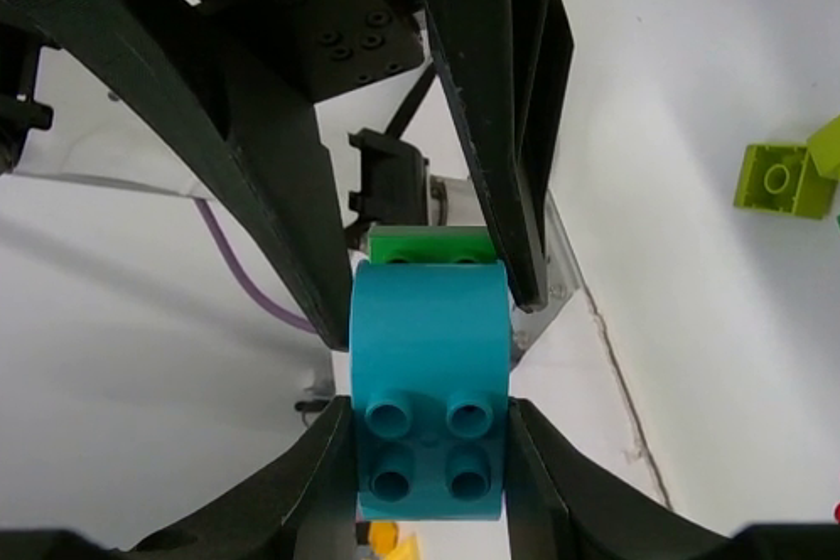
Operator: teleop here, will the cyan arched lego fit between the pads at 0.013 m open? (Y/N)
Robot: N
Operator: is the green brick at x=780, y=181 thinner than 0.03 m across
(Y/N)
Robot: N
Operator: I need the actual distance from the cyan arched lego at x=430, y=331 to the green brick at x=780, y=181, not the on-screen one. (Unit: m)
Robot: 0.250
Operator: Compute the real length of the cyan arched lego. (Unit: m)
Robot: 0.054
